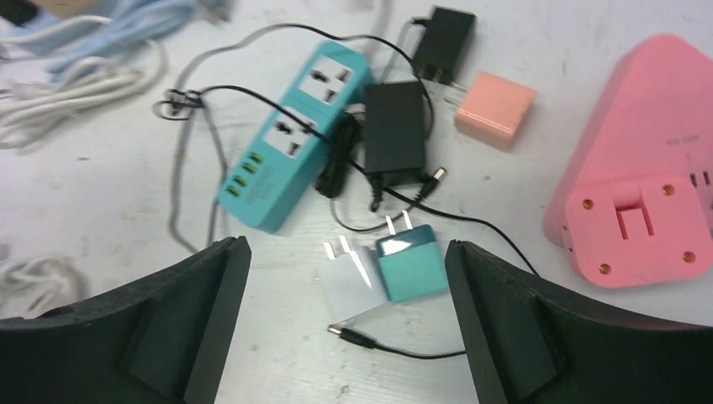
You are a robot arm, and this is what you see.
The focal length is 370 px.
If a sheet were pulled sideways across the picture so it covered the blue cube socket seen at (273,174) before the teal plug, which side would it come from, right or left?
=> left
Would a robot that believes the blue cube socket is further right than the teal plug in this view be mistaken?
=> yes
